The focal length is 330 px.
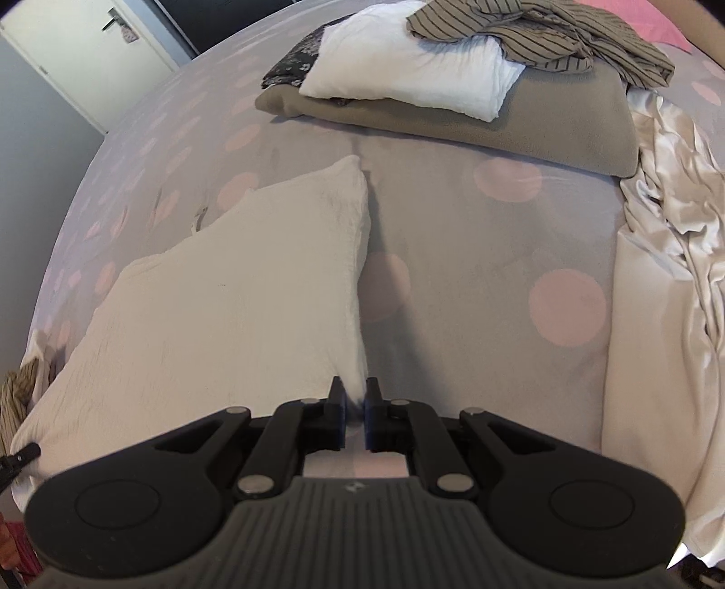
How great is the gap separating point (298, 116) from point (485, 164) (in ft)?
1.075

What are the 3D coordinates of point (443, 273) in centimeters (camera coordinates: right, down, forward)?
(7.9, -2.8, 30.0)

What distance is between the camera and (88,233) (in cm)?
67.5

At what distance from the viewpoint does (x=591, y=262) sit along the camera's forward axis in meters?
0.251

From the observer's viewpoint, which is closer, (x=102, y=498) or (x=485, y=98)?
(x=102, y=498)

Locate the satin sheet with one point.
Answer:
(671, 218)

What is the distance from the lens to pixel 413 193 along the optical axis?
0.348 m

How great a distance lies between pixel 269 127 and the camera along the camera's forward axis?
0.513m

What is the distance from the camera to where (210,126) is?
61.3 cm

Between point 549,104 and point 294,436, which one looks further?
point 549,104

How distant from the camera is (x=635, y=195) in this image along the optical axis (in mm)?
239

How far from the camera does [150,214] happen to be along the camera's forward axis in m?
0.543

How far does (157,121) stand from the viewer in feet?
2.675

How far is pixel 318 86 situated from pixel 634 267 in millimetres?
424

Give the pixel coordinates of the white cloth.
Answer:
(227, 308)

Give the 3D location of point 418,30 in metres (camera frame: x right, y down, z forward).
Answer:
(0.072, -0.316, 0.293)

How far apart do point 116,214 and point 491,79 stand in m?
0.784

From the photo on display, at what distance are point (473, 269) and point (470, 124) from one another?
0.557 ft
